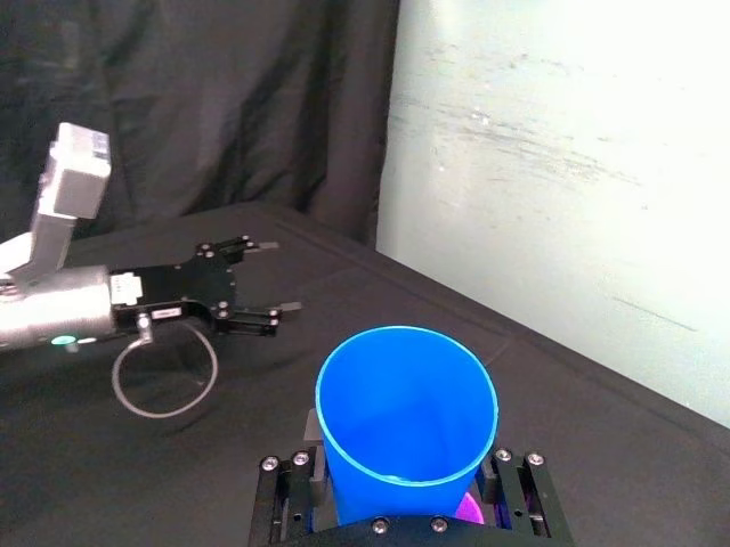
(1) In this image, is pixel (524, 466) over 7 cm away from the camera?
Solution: yes
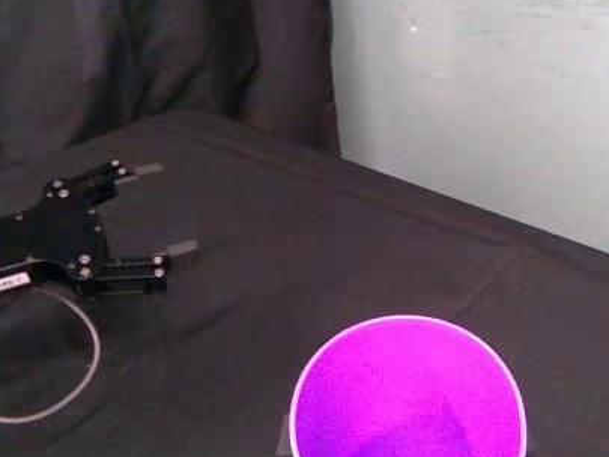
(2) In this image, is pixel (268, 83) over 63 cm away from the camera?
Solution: yes
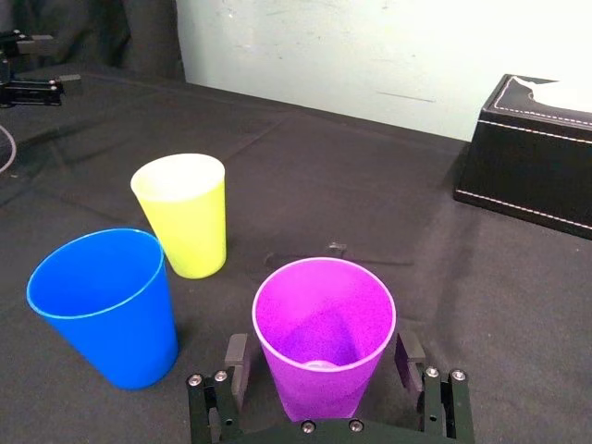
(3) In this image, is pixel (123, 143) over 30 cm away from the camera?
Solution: yes
